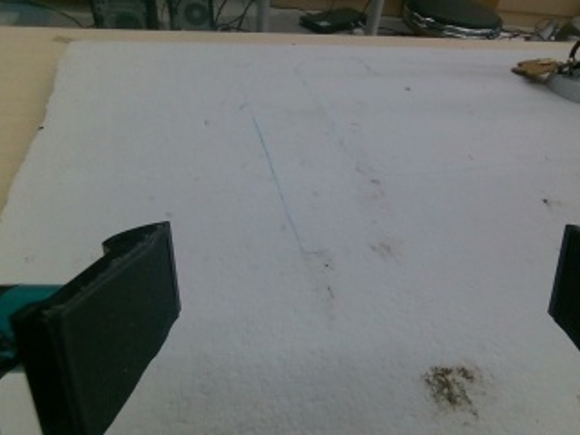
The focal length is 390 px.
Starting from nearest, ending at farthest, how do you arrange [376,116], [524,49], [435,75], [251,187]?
[251,187] < [376,116] < [435,75] < [524,49]

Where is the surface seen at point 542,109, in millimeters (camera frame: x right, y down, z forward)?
(232, -99, 340)

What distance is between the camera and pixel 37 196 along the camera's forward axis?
215 mm

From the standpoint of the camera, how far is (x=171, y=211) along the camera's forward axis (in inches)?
8.43

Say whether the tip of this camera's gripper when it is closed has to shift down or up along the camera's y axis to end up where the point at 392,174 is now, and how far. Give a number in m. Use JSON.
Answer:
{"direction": "up", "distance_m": 0.035}

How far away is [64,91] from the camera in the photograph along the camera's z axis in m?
0.290

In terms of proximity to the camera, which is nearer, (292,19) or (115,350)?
(115,350)

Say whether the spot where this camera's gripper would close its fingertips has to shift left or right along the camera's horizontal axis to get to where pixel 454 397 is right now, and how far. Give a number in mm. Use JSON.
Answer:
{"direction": "right", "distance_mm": 46}

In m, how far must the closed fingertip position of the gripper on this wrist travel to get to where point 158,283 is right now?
0.055

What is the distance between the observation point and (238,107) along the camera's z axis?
0.962 feet

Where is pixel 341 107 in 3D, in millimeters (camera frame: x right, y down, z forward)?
(41, -86, 307)

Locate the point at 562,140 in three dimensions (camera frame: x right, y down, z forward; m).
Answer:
(0.225, -0.064, 0.304)

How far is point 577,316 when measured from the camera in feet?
0.251

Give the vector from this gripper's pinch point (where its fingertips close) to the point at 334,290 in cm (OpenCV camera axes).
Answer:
(0.2, 2.7, 7.2)

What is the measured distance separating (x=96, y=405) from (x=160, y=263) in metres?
0.028

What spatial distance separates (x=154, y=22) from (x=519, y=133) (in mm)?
1358

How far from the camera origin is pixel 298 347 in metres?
0.164

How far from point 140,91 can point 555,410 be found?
0.312 metres

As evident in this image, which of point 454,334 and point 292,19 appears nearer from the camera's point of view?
point 454,334

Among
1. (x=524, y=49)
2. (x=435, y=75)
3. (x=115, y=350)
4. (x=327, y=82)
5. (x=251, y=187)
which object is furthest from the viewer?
(x=524, y=49)

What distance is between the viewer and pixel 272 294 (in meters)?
0.181

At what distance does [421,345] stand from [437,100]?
0.240m

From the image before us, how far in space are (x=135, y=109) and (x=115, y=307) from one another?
0.240 meters

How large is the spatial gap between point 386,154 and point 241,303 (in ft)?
0.491

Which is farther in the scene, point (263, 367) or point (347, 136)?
point (347, 136)

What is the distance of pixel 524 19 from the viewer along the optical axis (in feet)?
7.982

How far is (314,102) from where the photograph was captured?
309mm
